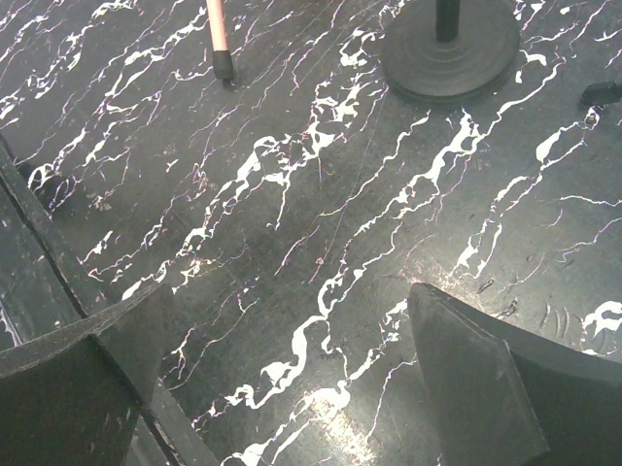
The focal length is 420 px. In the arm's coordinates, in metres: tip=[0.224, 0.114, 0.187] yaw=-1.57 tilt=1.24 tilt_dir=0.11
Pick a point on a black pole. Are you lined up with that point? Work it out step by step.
Black pole: at (450, 24)
Where the gripper would land if lowered vertically: (362, 341)
Offset right in the picture ≈ 0.090 m
Offset up in the picture ≈ 0.232 m
Picture right, in the arm's axes = (cos(yaw), sin(yaw)) = (cos(-1.57), sin(-1.57)) = (0.001, -1.000)
Picture up, in the arm's axes = (-sin(yaw), cos(yaw)) = (1.000, 0.001)
Move = offset right * picture right + offset up * picture up = 0.090 * (0.001, -1.000) + 0.232 * (1.000, 0.001) = (0.232, -0.090) m
Target = tip + move = (0.224, 0.114) + (0.232, -0.090) = (0.456, 0.024) m
Length of the move = sqrt(0.232^2 + (-0.090)^2) = 0.249 m
Lined up (within 0.02 m)? 0.249 >= 0.02, so no
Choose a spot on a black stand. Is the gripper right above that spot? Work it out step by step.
Black stand: at (447, 58)
Where the gripper would land if lowered vertically: (362, 341)
Offset right in the picture ≈ 0.088 m
Offset up in the picture ≈ 0.225 m
Picture right, in the arm's axes = (cos(yaw), sin(yaw)) = (cos(-1.57), sin(-1.57)) = (0.001, -1.000)
Picture up, in the arm's axes = (-sin(yaw), cos(yaw)) = (1.000, 0.001)
Move = offset right * picture right + offset up * picture up = 0.088 * (0.001, -1.000) + 0.225 * (1.000, 0.001) = (0.225, -0.088) m
Target = tip + move = (0.224, 0.114) + (0.225, -0.088) = (0.449, 0.026) m
Length of the move = sqrt(0.225^2 + (-0.088)^2) = 0.242 m
Lined up (within 0.02 m)? 0.242 >= 0.02, so no
